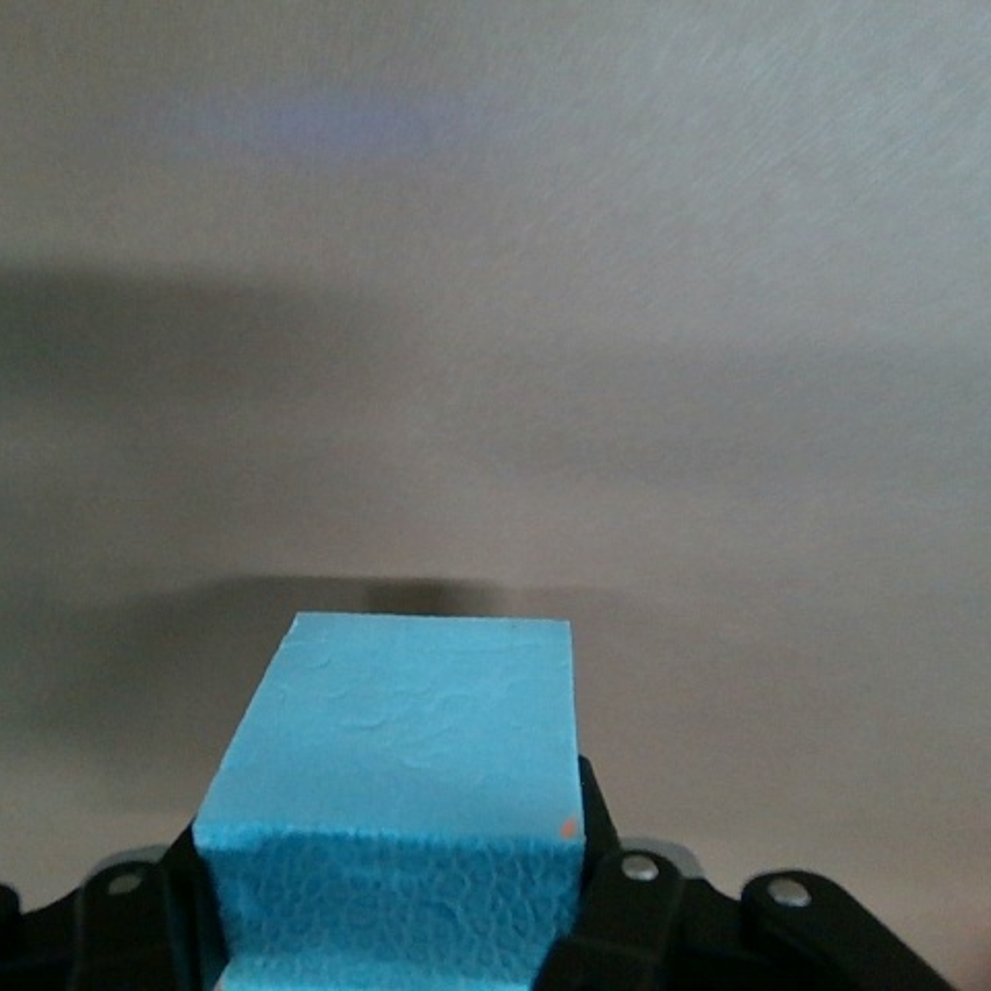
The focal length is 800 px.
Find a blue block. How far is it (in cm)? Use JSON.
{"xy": [389, 830], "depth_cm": 11.9}
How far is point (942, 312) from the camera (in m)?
0.182
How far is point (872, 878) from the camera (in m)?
0.238
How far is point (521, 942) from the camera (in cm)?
12.3
